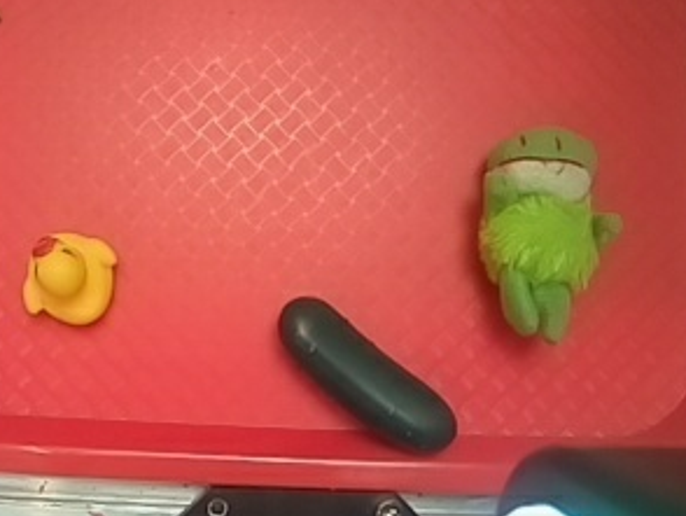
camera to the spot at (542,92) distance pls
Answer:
32.3 centimetres
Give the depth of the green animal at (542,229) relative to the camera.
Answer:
28.0 centimetres
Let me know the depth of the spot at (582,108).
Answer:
32.6 centimetres
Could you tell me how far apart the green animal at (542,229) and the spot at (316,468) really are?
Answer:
11.4 centimetres
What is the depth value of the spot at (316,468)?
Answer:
27.4 centimetres
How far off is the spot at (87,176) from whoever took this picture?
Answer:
28.5 centimetres
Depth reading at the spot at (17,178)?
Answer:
27.9 centimetres
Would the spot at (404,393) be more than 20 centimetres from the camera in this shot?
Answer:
yes
